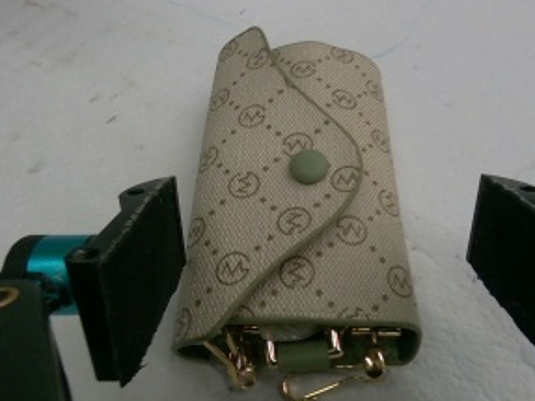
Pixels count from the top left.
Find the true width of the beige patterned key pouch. 2.2 inches
